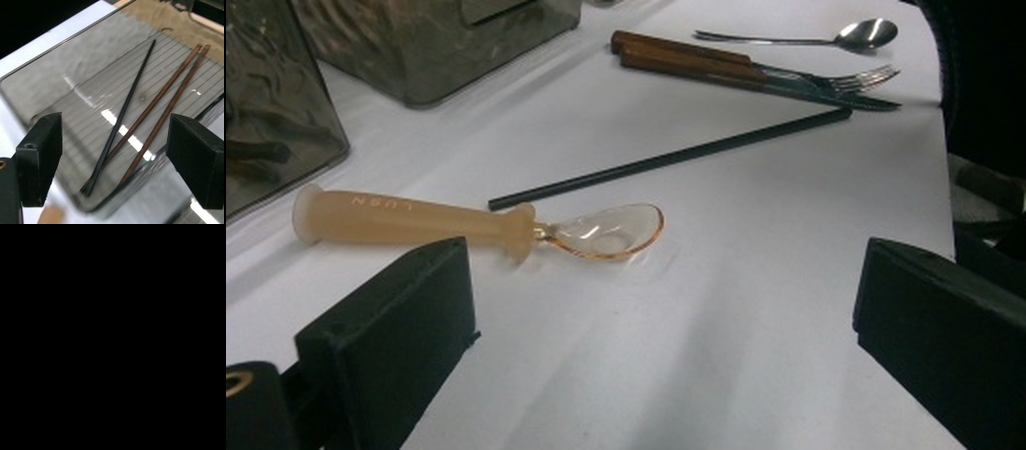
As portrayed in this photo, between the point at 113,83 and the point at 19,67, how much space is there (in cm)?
12.0

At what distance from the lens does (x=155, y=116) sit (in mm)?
243

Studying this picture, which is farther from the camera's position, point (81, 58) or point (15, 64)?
point (15, 64)

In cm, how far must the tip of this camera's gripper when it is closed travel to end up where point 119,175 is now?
11.3

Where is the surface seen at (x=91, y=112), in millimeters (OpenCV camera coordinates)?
(-26, 1, 252)

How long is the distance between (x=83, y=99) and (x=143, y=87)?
79 mm

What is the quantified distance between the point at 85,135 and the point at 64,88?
7.0 centimetres

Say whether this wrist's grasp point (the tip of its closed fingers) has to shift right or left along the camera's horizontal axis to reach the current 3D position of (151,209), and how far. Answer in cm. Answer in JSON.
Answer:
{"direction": "right", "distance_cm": 3.7}

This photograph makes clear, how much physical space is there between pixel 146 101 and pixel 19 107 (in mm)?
152

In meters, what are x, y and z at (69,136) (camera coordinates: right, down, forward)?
(-0.051, 0.029, 0.238)

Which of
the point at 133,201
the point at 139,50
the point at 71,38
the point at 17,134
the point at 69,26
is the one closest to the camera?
the point at 133,201

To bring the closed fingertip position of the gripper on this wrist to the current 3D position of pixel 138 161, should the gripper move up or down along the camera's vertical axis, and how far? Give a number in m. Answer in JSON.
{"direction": "down", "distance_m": 0.044}

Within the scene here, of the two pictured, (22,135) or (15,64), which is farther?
(15,64)

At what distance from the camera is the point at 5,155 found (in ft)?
0.754

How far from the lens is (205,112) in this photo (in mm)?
158

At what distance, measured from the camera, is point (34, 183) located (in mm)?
68

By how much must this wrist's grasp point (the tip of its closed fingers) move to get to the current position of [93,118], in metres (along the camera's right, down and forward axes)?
(-0.022, -0.001, 0.135)

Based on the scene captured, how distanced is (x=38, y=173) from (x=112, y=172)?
153 millimetres

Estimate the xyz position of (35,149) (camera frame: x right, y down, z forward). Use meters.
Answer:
(-0.026, 0.013, 0.066)

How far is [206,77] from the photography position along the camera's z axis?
0.268 meters

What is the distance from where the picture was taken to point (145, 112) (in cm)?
24.4

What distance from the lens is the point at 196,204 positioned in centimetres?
19.1

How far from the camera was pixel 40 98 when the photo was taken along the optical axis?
0.245m

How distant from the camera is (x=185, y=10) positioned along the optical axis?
28.5 cm

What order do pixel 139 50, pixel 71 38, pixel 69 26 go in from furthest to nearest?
pixel 69 26
pixel 139 50
pixel 71 38

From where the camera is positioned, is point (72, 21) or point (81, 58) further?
point (72, 21)

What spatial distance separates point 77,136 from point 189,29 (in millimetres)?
218
